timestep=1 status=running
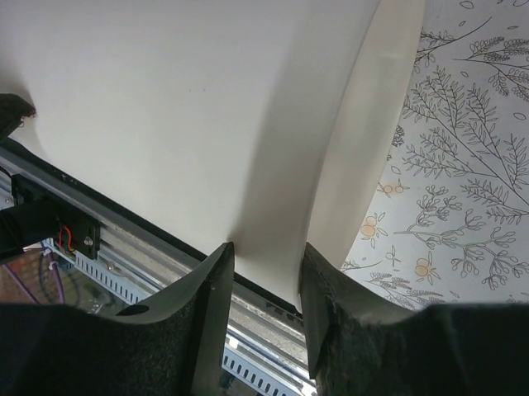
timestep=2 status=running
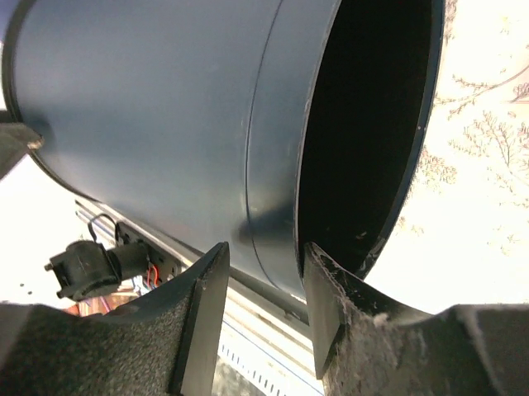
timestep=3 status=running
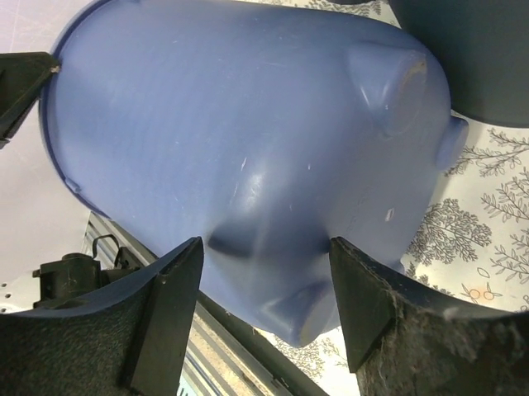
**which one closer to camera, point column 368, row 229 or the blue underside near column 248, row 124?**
The blue underside near column 248, row 124

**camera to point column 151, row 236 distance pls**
19.4 cm

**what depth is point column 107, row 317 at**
6.4 cm

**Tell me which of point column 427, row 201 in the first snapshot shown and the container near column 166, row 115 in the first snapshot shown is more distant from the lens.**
Point column 427, row 201 in the first snapshot shown

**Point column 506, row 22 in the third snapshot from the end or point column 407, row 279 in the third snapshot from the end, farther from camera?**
Point column 407, row 279 in the third snapshot from the end

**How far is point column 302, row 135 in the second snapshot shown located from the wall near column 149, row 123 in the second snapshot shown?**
7.9 cm

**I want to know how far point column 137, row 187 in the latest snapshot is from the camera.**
18.5 cm

